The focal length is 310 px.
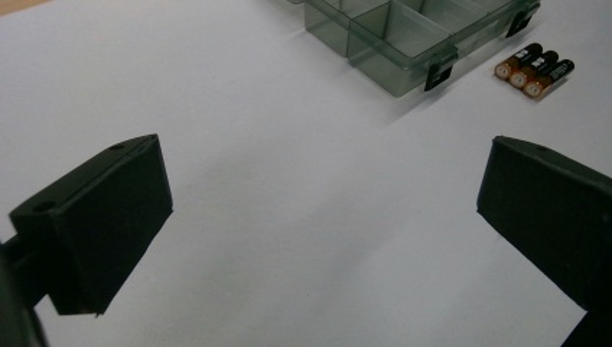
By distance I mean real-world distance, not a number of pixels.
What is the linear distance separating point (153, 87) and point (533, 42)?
1.166 feet

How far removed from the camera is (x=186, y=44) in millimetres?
297

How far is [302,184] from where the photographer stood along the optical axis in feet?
0.710

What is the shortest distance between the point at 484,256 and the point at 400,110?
0.124 metres

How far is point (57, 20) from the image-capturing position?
0.314 meters

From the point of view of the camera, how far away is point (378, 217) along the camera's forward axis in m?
0.204

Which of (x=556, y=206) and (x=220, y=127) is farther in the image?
(x=220, y=127)

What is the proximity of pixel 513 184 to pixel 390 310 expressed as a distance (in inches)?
4.72

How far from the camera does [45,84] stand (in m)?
0.265

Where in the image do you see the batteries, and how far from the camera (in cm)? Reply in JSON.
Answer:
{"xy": [536, 70], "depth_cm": 26.0}

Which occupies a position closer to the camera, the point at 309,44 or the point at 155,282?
the point at 155,282

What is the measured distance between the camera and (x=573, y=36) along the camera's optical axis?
306 mm

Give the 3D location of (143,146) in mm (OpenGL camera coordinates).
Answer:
(-40, 7, -78)

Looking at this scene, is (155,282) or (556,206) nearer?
(556,206)

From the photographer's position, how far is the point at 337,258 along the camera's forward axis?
18.9 cm

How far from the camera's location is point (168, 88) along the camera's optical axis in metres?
0.265

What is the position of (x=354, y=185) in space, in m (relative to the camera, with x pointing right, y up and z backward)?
(0.033, -0.008, -0.216)

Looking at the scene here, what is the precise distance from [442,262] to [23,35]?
16.34 inches
